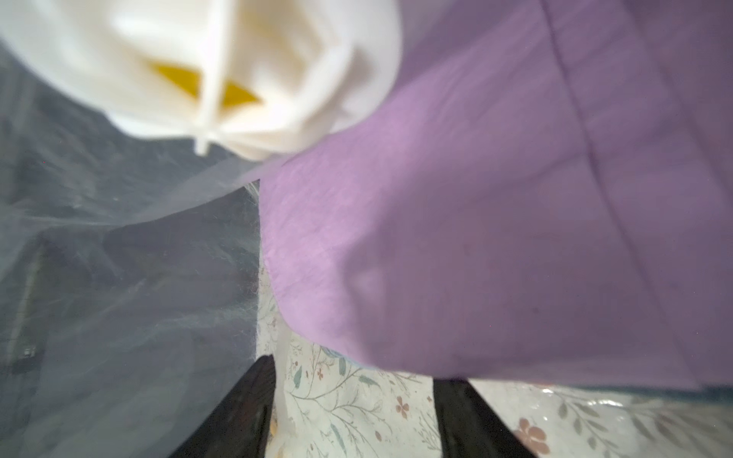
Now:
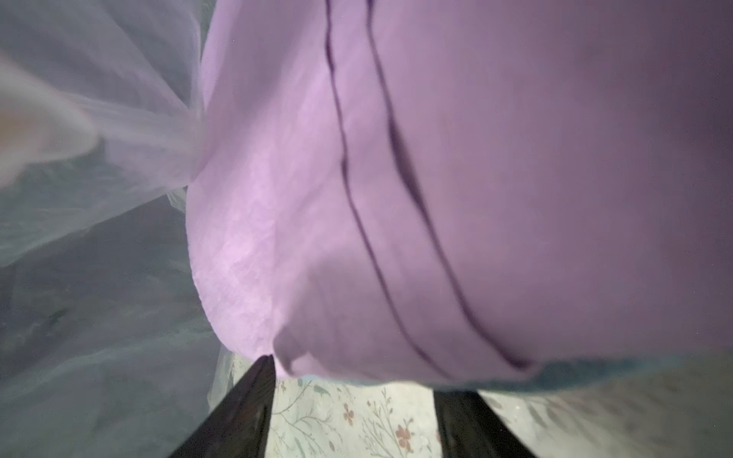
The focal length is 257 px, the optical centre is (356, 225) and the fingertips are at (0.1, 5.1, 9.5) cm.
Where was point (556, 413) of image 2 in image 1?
[667, 427]
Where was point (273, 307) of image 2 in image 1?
[382, 293]
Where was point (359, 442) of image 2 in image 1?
[413, 435]
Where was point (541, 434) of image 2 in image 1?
[647, 446]
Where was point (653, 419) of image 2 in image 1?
out of view
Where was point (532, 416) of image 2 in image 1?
[636, 428]
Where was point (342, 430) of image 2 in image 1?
[393, 421]
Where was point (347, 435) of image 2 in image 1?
[399, 427]
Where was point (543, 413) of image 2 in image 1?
[651, 426]
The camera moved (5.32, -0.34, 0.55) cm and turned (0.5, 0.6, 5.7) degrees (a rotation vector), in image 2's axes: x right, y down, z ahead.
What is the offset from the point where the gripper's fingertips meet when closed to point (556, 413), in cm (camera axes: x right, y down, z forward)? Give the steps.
Same point in image 1: (667, 427)
Lens distortion: small
With the camera's turn undone = (667, 427) rotated by (-0.5, -0.6, -5.7) degrees = (681, 396)
Disparity in x = 681 − 556 = 125 px
Pixels from centre = 681 − 356 = 325 px
Depth = (focal length × move right − pixels from centre × move ahead) / disparity = (257 × 5.32 − 325 × 0.55) / 125 = (1367.24 − 178.75) / 125 = 1188.49 / 125 = 9.5 cm
Right of the camera ≈ 7.4 cm
Down from the camera ≈ 6.5 cm
From the fingertips = (right, down, depth) − fingertips = (7.4, 6.5, 9.5) − (0.1, 5.1, 9.5) = (7.3, 1.4, 0.0) cm
Is that point where the fingertips would close? no
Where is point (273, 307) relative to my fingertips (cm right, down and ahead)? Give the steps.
Same point in image 1: (382, 293)
Lens distortion: small
With the camera's turn undone = (382, 293) rotated by (-0.5, -0.6, -5.7) degrees = (386, 293)
Disparity in x = 386 − 273 = 113 px
Pixels from centre = 386 − 356 = 30 px
Depth = (focal length × move right − pixels from centre × move ahead) / disparity = (257 × 5.32 − 30 × 0.55) / 113 = (1367.24 − 16.5) / 113 = 1350.74 / 113 = 12.0 cm
Right of the camera ≈ -3.8 cm
Down from the camera ≈ 3.5 cm
From the fingertips = (right, down, depth) − fingertips = (-3.8, 3.5, 12.0) − (0.1, 5.1, 9.5) = (-3.9, -1.6, 2.5) cm
Is that point where the fingertips would close? no
